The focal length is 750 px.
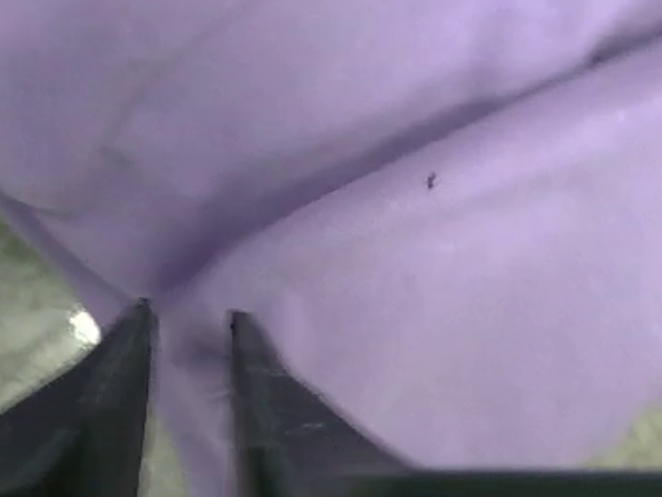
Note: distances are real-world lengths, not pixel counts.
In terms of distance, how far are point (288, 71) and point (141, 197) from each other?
0.045 metres

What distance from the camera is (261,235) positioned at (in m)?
0.175

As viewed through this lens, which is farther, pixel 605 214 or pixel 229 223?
pixel 605 214

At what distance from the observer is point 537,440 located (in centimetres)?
22.2

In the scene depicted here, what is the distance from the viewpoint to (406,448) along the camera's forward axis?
20.5 cm

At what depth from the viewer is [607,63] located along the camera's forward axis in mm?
197

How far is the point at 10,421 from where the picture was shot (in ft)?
0.275

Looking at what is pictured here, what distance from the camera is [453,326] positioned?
0.199 meters

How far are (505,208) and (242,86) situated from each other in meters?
0.071

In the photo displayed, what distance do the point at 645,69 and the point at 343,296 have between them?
94 mm

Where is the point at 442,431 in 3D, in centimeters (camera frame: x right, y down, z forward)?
(2.9, 4.9, 20.9)

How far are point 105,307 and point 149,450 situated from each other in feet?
0.153

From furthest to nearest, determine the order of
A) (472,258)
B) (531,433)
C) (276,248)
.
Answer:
(531,433)
(472,258)
(276,248)

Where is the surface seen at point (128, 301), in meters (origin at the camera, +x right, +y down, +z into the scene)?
(-0.050, 0.013, 0.178)

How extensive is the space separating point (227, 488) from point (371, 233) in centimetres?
8.3

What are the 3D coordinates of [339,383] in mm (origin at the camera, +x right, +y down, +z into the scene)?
(2, 34, 191)

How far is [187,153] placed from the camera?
6.82 inches

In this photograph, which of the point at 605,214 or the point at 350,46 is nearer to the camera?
the point at 350,46

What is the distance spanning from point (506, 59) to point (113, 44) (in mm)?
96

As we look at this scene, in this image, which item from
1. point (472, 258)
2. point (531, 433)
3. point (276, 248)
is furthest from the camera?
point (531, 433)

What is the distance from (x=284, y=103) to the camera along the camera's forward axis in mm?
177

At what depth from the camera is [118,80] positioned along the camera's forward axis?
0.162 m
